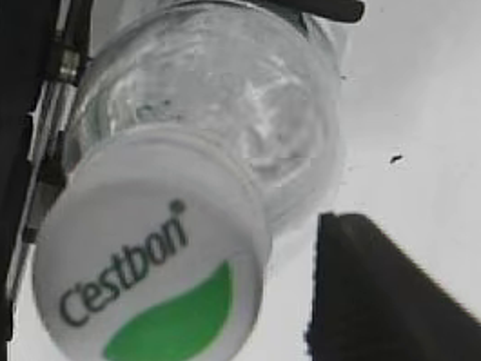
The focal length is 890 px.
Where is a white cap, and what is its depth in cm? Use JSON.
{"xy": [155, 238], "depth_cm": 11.6}
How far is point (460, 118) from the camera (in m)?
0.300
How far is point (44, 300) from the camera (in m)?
0.121
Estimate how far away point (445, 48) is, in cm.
29.3
